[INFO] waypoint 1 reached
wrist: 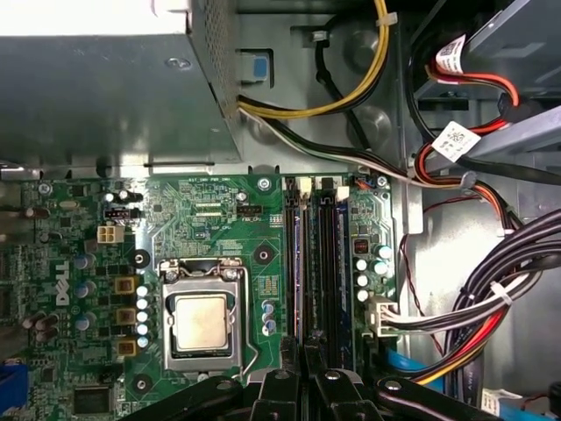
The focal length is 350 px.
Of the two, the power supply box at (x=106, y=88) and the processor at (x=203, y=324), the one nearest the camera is the power supply box.
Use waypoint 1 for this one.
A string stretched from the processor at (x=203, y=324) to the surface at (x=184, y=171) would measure 0.09 meters.
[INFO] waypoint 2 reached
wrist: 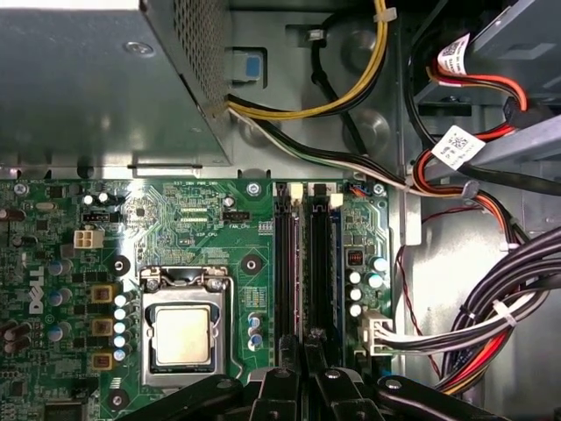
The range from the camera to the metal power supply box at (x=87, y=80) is 0.09 meters.
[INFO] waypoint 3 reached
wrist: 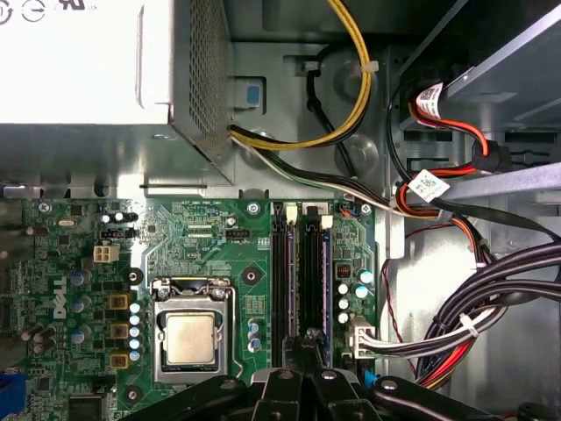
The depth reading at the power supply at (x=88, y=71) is 0.08 meters.
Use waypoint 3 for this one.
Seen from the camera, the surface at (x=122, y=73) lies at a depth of 0.08 meters.
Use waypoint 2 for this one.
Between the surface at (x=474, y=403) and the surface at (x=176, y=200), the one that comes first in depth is the surface at (x=474, y=403).
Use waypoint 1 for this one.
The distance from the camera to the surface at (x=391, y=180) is 0.22 meters.
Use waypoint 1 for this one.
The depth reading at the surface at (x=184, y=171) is 0.22 meters.
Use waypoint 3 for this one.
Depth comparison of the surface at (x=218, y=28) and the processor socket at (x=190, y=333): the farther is the processor socket at (x=190, y=333).
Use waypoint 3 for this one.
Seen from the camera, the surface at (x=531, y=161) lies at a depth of 0.23 meters.
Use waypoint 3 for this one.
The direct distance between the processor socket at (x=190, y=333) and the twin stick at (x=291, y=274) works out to 0.07 meters.
